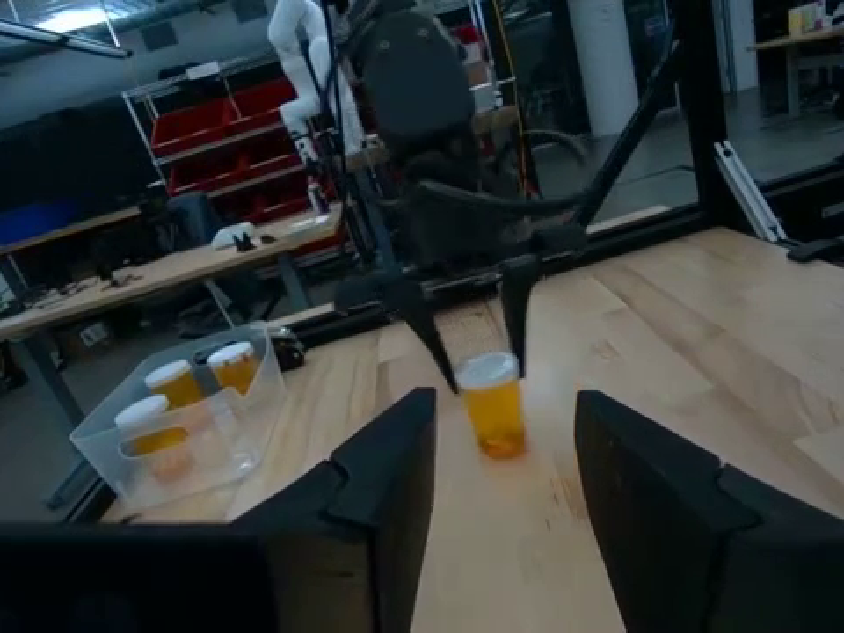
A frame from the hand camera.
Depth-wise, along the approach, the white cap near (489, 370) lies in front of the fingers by 268 mm.
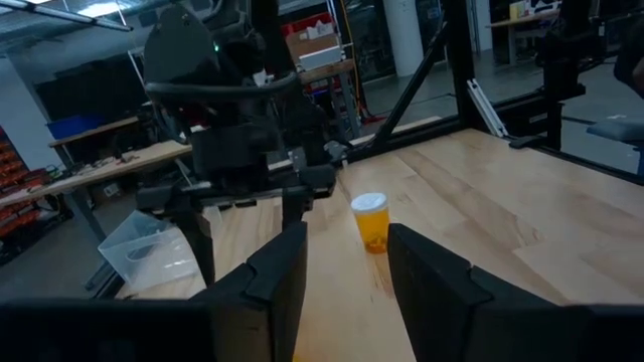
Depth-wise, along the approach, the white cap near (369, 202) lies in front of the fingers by 274 mm.
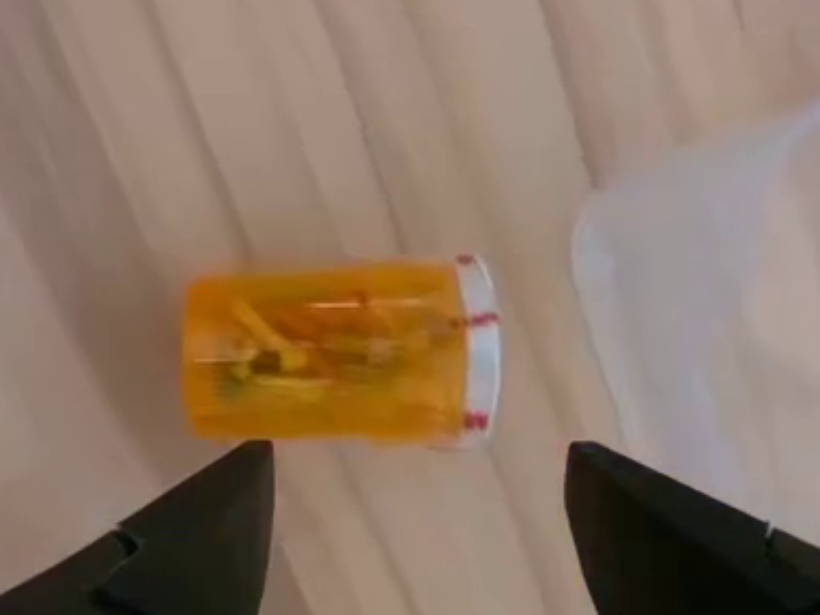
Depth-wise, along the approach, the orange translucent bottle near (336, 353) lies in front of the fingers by 43 mm.
